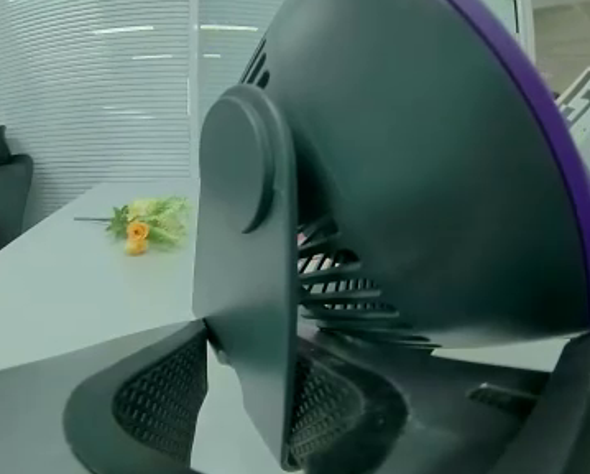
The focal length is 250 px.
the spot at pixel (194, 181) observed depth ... 88.0cm.
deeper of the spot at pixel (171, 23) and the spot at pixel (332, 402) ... The spot at pixel (171, 23).
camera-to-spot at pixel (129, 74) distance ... 65.9cm.
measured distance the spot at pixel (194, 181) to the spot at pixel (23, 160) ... 73.6cm.
